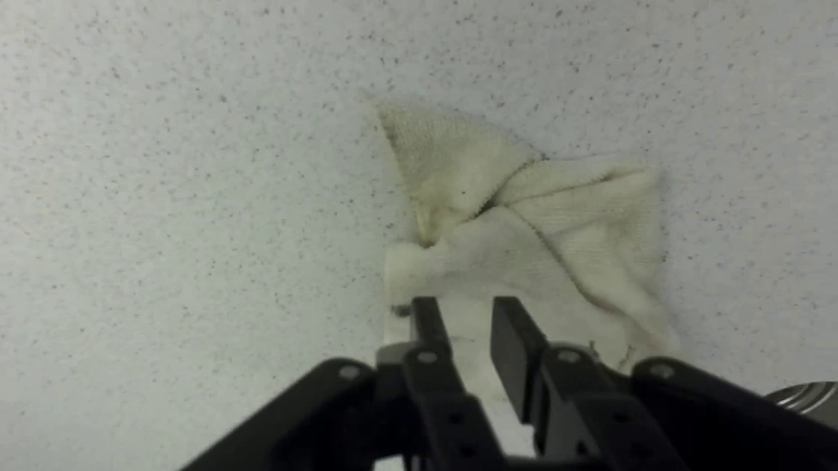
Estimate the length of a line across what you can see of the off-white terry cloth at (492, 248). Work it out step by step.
True size ≈ 13.8 cm
Edges: (387, 252), (659, 244)
Size in pixels = √((659 − 387)² + (252 − 244)²) = 272 px
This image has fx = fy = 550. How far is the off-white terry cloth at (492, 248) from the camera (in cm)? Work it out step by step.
Depth = focal length × true size / size in pixels = 550 × 13.8 / 272 = 27.9 cm
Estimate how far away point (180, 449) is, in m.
0.410
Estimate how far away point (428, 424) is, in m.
0.096
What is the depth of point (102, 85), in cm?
25.2
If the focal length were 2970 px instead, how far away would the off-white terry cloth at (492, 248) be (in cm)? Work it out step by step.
Depth = focal length × true size / size in pixels = 2970 × 13.8 / 272 = 150.7 cm
